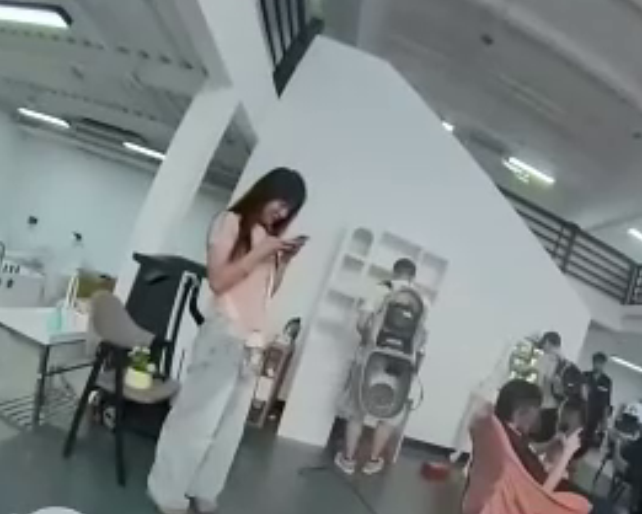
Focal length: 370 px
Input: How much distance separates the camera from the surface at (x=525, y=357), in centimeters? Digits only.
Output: 328.9
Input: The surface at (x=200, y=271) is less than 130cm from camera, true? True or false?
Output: false
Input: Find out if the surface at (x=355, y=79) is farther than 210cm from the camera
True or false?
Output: true
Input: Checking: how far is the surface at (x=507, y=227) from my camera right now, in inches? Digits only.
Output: 141.2
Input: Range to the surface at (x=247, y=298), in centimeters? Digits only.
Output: 166.1
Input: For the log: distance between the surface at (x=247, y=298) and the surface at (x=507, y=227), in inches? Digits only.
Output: 117.6
